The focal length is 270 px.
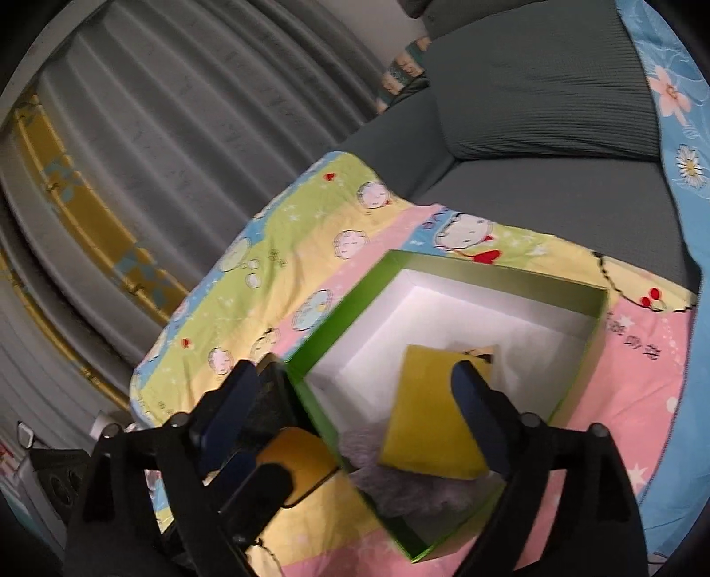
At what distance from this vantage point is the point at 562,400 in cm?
9.9

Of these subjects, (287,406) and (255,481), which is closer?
(255,481)

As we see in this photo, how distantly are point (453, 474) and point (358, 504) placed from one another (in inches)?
5.15

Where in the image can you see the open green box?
(597, 329)

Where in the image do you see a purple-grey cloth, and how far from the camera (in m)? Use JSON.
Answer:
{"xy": [417, 488], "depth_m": 0.125}

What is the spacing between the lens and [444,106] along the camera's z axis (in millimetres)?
529

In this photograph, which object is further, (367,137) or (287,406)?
(367,137)

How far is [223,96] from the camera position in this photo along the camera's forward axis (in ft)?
2.54

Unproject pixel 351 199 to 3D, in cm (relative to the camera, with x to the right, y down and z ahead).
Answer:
(-1.0, -20.6, 59.0)

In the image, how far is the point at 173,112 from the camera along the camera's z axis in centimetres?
70.9

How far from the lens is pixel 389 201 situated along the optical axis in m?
0.59

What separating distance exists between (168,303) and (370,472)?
1074mm

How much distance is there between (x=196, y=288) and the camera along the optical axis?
0.67 m

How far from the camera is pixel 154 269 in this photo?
0.87 meters

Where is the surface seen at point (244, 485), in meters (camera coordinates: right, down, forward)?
(-0.042, 0.072, 0.076)

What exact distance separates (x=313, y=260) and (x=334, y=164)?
0.24 metres

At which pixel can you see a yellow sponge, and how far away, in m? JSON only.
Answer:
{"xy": [433, 415], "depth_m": 0.146}

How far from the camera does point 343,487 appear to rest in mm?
218

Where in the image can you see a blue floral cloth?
[675, 111]

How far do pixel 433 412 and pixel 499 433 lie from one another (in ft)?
0.30

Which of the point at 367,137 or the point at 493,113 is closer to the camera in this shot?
the point at 493,113
